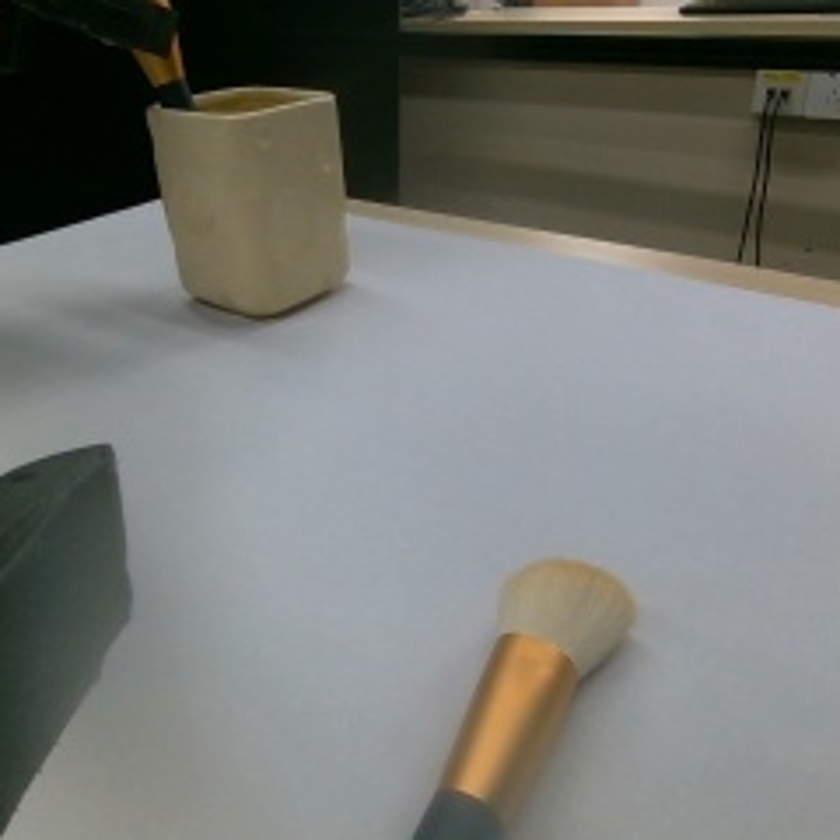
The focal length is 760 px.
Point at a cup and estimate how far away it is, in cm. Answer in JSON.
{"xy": [250, 166], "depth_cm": 37.8}
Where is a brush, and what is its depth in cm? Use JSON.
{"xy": [568, 610], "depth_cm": 20.0}
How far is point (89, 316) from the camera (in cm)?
44.0
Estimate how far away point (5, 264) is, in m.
0.532
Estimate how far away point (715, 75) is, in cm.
136.4
